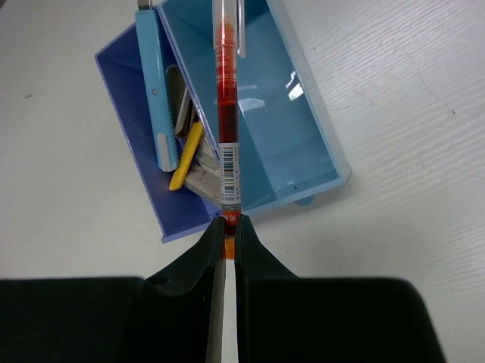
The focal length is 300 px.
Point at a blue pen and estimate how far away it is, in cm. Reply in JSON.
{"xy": [155, 97], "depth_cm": 23.6}
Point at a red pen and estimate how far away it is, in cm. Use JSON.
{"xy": [226, 113], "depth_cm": 13.8}
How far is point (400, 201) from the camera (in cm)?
23.2
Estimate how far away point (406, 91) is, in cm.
22.0
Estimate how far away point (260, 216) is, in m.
0.28
